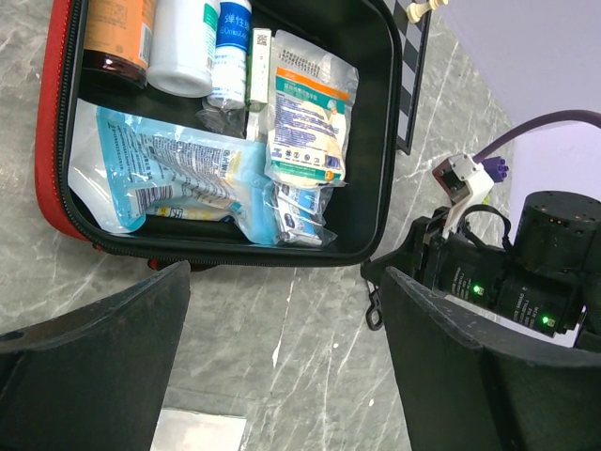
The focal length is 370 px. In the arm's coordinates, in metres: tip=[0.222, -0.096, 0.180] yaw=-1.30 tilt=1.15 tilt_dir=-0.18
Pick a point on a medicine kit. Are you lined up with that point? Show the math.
Medicine kit: at (213, 132)
Going straight down, the gripper lands at: (131, 264)
Gap right in the picture ≈ 0.048 m
Gap up in the picture ≈ 0.105 m
Picture right, in the arm's axes = (cos(yaw), sin(yaw)) = (cos(-1.30), sin(-1.30)) = (0.267, -0.964)
Picture up, in the arm's axes = (-sin(yaw), cos(yaw)) = (0.964, 0.267)
Move = gap right * picture right + gap up * picture up = 0.048 * (0.267, -0.964) + 0.105 * (0.964, 0.267) = (0.114, -0.018) m
Target = tip + move = (0.222, -0.096) + (0.114, -0.018) = (0.336, -0.114) m
Distance to move = sqrt(0.114^2 + (-0.018)^2) = 0.115 m
Lined up (within 0.02 m)? 0.115 >= 0.02, so no
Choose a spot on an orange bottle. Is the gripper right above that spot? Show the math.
Orange bottle: at (117, 42)
Going straight down, the gripper lands at: (131, 264)
Gap right in the picture ≈ -0.036 m
Gap up in the picture ≈ 0.130 m
Picture right, in the arm's axes = (cos(yaw), sin(yaw)) = (cos(-1.30), sin(-1.30)) = (0.267, -0.964)
Picture up, in the arm's axes = (-sin(yaw), cos(yaw)) = (0.964, 0.267)
Move = gap right * picture right + gap up * picture up = -0.036 * (0.267, -0.964) + 0.130 * (0.964, 0.267) = (0.116, 0.069) m
Target = tip + move = (0.222, -0.096) + (0.116, 0.069) = (0.338, -0.027) m
Distance to move = sqrt(0.116^2 + 0.069^2) = 0.135 m
Lined up (within 0.02 m)? 0.135 >= 0.02, so no
